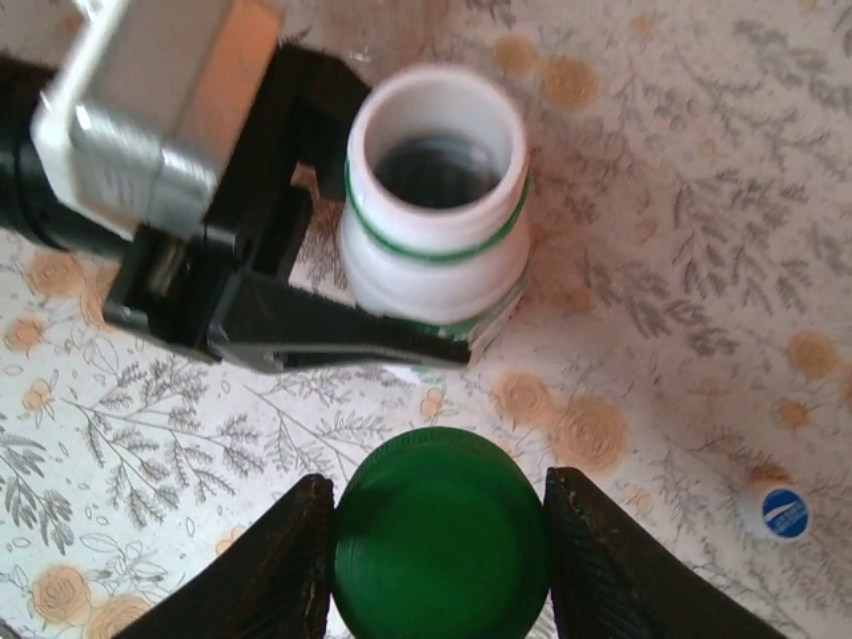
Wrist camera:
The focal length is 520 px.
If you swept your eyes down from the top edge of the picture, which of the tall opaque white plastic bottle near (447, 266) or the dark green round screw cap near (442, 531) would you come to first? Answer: The tall opaque white plastic bottle
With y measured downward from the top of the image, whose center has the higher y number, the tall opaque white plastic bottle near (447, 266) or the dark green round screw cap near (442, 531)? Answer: The dark green round screw cap
